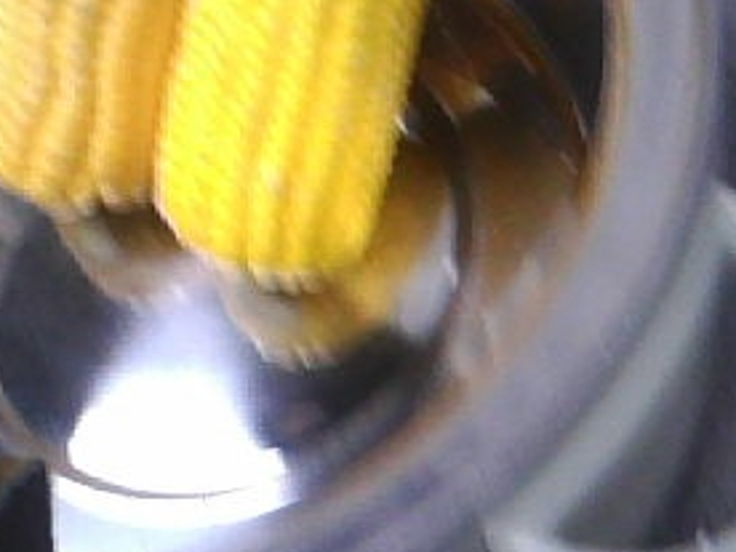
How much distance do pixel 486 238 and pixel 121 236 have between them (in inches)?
3.50

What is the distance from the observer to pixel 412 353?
12.39 inches

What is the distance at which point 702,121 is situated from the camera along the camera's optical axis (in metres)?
0.218

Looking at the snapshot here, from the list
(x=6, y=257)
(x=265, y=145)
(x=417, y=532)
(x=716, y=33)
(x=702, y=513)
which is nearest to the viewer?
(x=417, y=532)

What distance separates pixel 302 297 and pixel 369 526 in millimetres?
110

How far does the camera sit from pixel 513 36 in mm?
318

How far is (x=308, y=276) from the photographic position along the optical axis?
0.941ft

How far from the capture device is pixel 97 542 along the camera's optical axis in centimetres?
32.7

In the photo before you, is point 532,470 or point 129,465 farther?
point 129,465

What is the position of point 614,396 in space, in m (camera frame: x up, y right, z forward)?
(-0.019, 0.039, 0.210)

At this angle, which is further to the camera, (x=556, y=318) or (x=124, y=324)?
(x=124, y=324)

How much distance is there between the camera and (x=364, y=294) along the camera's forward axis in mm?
306

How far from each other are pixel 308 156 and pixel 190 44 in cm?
3.4

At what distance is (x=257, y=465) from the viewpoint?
1.072 feet

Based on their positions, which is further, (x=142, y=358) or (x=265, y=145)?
(x=142, y=358)

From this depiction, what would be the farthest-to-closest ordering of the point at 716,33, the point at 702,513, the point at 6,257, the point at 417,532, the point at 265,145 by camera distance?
the point at 6,257 → the point at 702,513 → the point at 265,145 → the point at 716,33 → the point at 417,532

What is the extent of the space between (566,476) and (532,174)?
12.1cm

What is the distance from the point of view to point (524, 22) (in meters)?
0.311

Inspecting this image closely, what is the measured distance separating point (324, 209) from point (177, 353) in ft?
0.259

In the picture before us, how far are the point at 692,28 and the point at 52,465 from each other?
0.196 metres

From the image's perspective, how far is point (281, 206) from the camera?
0.275 meters

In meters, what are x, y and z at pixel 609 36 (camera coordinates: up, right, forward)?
(0.045, 0.045, 0.245)

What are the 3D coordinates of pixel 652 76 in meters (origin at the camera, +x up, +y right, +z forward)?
(0.035, 0.049, 0.228)
